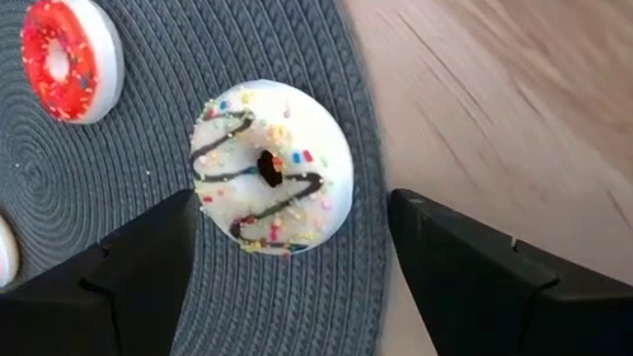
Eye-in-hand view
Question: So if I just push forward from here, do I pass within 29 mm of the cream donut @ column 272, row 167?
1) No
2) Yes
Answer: 2

